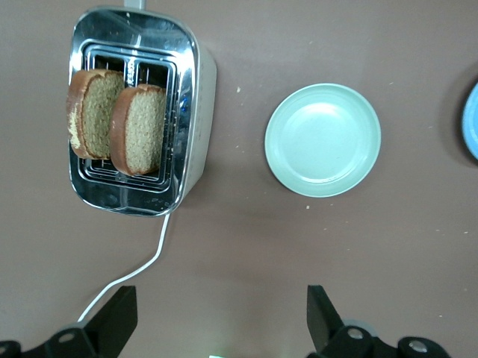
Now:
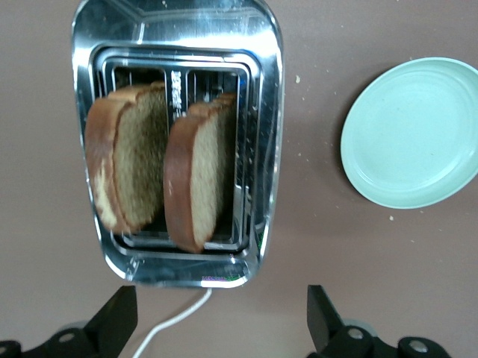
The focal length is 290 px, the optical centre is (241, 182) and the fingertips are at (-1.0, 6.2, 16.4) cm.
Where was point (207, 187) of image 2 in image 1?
[142, 135]
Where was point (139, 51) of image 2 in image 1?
[110, 47]
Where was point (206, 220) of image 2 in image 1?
[139, 157]
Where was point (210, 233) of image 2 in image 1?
[142, 169]
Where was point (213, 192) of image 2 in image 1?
[149, 142]
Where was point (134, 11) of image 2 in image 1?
[110, 25]
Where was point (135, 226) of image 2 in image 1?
[92, 154]
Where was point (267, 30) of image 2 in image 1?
[186, 44]
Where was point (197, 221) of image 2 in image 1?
[130, 151]
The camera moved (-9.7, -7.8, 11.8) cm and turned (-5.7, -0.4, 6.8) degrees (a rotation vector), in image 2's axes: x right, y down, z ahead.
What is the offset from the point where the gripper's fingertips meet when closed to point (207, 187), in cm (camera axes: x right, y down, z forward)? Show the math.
In image 1: (142, 135)
Lens distortion: small
Without the rotation = (142, 135) rotated by (5.7, 0.4, -6.8) degrees = (136, 117)
Disparity in x = 136 - 207 = -71 px
Pixels from centre = 136 - 241 = -105 px
Depth = (focal length × move right - pixels from centre × move ahead) / disparity = (290 × (-9.7) - (-105) × 11.8) / (-71) = (-2813 - (-1239)) / (-71) = -1574 / (-71) = 22.2 cm
Right of the camera = (x - centre x) × depth / focal length = (207 - 241) × 22.2 / 290 = -2.6 cm
Down from the camera = (y - centre y) × depth / focal length = (187 - 182) × 22.2 / 290 = 0.4 cm
From the fingertips = (right, down, depth) - fingertips = (-2.6, 0.4, 22.2) - (-1.0, 6.2, 16.4) = (-1.6, -5.8, 5.8) cm
Is that point where the fingertips would close? no
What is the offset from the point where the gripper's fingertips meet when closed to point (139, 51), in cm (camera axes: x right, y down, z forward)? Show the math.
In image 1: (110, 47)
Lens distortion: small
Without the rotation = (110, 47) rotated by (5.7, 0.4, -6.8) degrees = (88, 28)
Disparity in x = 88 - 139 = -51 px
Pixels from centre = 88 - 241 = -153 px
Depth = (focal length × move right - pixels from centre × move ahead) / disparity = (290 × (-9.7) - (-153) × 11.8) / (-51) = (-2813 - (-1805.4)) / (-51) = -1007.6 / (-51) = 19.8 cm
Right of the camera ≈ -7.1 cm
Down from the camera ≈ -9.1 cm
From the fingertips = (right, down, depth) - fingertips = (-7.1, -9.1, 19.8) - (-1.0, 6.2, 16.4) = (-6.1, -15.3, 3.4) cm
Is that point where the fingertips would close? no
